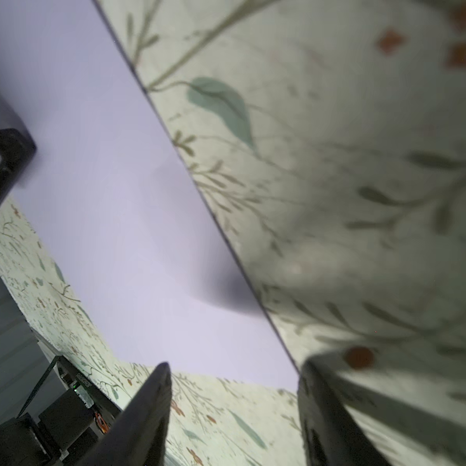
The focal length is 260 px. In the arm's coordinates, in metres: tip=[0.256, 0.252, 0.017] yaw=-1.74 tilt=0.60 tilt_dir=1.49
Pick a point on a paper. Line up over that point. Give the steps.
Paper: pixel (106, 193)
Going straight down, the gripper lands at: (259, 349)
Gap right in the picture ~ -0.080 m
Gap up in the picture ~ 0.045 m
Picture right, in the arm's axes = (cos(yaw), sin(yaw)) = (cos(-1.74), sin(-1.74)) = (-0.168, -0.986)
Picture up, in the arm's axes = (-sin(yaw), cos(yaw)) = (0.986, -0.168)
Move = gap right * picture right + gap up * picture up = -0.080 * (-0.168, -0.986) + 0.045 * (0.986, -0.168) = (0.058, 0.071) m
New position = tip + move = (0.256, 0.252) + (0.058, 0.071) = (0.314, 0.323) m
Length of the move = sqrt(0.058**2 + 0.071**2) = 0.092 m
Lined up already (within 0.02 m)? 0.092 >= 0.02, so no
